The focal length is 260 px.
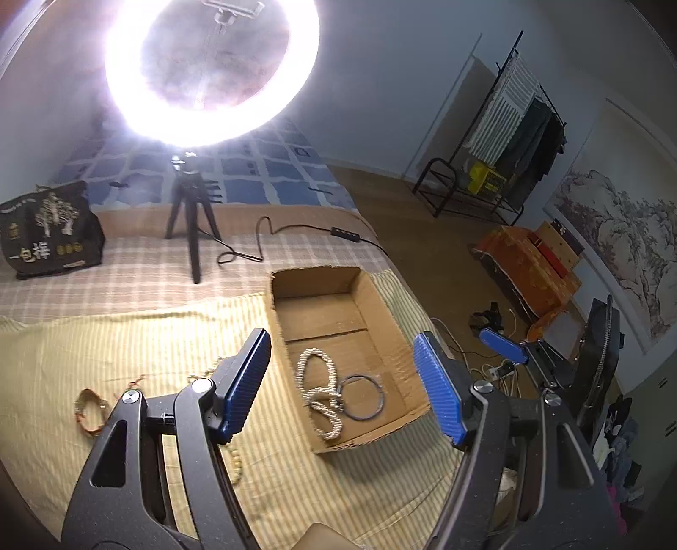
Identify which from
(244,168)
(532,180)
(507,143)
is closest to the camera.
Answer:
(244,168)

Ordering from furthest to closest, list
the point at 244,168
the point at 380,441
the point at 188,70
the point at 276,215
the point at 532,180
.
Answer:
1. the point at 532,180
2. the point at 244,168
3. the point at 276,215
4. the point at 380,441
5. the point at 188,70

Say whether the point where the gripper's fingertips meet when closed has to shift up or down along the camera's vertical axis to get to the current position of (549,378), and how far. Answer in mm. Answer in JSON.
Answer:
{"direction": "down", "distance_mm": 62}

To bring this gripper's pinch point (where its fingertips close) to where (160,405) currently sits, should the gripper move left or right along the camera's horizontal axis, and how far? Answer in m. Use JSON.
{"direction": "left", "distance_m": 0.062}

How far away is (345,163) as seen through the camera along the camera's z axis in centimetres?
182.9

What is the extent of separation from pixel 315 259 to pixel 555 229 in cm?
180.8

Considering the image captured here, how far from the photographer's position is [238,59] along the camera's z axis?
0.710 feet

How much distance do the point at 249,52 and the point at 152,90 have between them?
0.123 m

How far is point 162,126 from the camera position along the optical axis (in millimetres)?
231

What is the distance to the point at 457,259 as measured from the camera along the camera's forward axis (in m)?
1.479

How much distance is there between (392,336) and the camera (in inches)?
15.10

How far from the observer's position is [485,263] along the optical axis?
154.1 centimetres

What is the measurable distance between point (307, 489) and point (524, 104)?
2.446m

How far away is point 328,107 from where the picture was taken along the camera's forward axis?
1.450 metres

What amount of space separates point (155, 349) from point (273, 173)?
2.054ft

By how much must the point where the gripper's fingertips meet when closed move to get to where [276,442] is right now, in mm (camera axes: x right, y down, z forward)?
(-76, 178, 127)

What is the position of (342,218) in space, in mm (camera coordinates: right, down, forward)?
(6, -127, 667)

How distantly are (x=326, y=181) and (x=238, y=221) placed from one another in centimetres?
40.9

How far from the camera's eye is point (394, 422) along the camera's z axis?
1.015 ft

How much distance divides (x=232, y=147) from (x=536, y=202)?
3.207 m

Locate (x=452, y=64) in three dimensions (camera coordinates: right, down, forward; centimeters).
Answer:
(84.3, -152.1, 138.1)

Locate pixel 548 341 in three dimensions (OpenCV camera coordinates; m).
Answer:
(1.385, 0.491, 1.267)

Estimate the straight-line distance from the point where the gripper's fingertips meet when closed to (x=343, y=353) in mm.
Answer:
267

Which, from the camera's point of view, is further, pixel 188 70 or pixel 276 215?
pixel 276 215

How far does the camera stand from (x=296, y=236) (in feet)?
1.777

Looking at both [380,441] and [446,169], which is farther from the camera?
[446,169]

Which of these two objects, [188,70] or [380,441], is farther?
[380,441]
